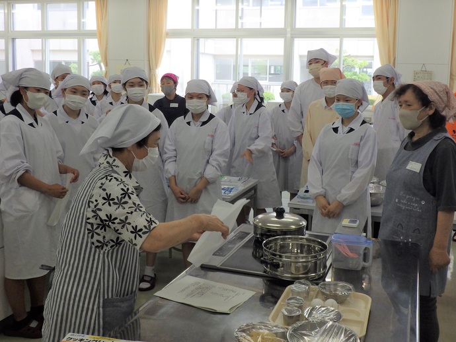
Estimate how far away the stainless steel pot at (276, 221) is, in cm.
201.0
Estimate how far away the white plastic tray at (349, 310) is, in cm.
147.8
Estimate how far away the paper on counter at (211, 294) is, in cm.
158.9
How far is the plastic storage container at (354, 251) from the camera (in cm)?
184.4
